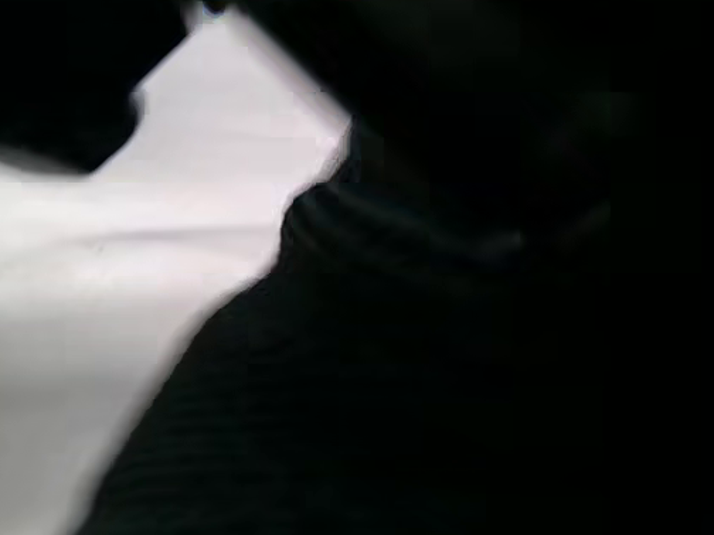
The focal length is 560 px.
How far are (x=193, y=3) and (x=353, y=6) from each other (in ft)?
0.10

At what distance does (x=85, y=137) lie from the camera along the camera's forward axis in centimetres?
8.8

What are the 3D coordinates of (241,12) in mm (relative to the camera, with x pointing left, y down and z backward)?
(16, -34, -74)

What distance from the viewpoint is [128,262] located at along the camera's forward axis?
0.520 ft

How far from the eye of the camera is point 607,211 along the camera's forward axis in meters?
0.07

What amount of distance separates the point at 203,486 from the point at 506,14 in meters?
0.07

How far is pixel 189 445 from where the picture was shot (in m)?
0.07

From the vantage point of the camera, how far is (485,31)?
0.211 ft

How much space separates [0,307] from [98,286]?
0.02 m

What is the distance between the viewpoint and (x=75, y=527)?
0.237ft

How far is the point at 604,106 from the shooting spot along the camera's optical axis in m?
0.06

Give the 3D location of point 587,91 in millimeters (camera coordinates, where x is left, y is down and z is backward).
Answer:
(-26, -20, -65)

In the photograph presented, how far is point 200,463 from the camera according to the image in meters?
0.07

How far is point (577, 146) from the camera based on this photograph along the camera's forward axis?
0.218 feet

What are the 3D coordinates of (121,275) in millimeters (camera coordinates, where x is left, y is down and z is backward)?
(67, 2, -156)
